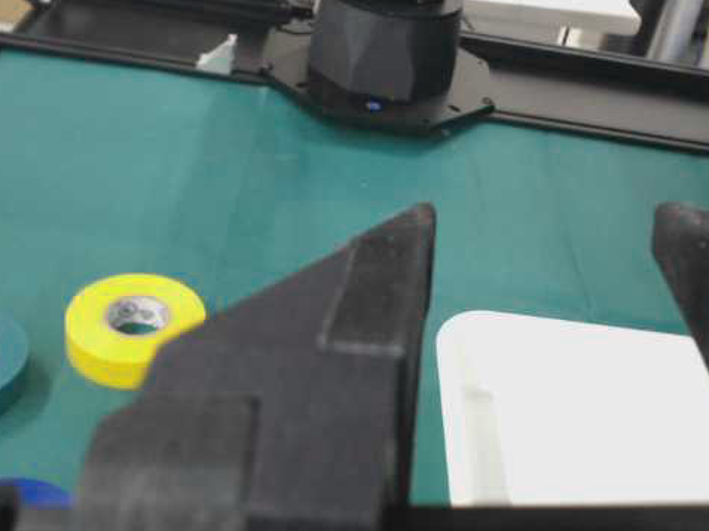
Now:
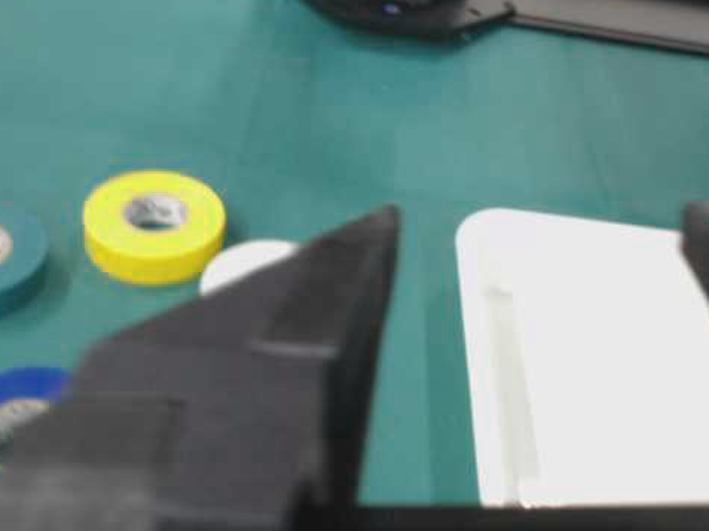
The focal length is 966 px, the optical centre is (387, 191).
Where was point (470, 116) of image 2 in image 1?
[450, 213]
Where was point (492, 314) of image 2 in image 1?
[472, 417]
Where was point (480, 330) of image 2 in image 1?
[460, 437]
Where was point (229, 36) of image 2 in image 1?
[213, 133]
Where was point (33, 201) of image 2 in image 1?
[15, 304]
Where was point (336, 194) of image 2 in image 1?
hidden
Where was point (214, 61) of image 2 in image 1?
[198, 159]
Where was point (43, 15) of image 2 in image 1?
[30, 114]
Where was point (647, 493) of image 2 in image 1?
out of view
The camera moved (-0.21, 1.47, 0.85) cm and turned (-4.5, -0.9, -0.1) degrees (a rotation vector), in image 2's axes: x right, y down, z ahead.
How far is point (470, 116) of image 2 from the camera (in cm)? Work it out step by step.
Match in image 1: (450, 213)
Lens distortion: small
Corrected for the turn = (450, 213) rotated by (4.5, 0.9, 0.1) degrees = (465, 137)
Disparity in y = 137 - 116 = 21 px
Pixels from centre = 137 - 191 = -54 px
Depth = (focal length * move down - pixels from centre * move ahead) / disparity = (966 * 1.47 - (-54) * 0.85) / 21 = (1420.02 - (-45.9)) / 21 = 1465.92 / 21 = 69.8 cm
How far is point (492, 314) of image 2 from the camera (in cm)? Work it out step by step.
Match in image 1: (472, 417)
Lens distortion: small
Corrected for the turn = (472, 417) rotated by (4.5, 0.9, 0.1) degrees = (486, 339)
Disparity in y = 339 - 314 = 25 px
Pixels from centre = 339 - 191 = 148 px
Depth = (focal length * move down - pixels from centre * move ahead) / disparity = (966 * 1.47 - 148 * 0.85) / 25 = (1420.02 - 125.8) / 25 = 1294.22 / 25 = 51.8 cm
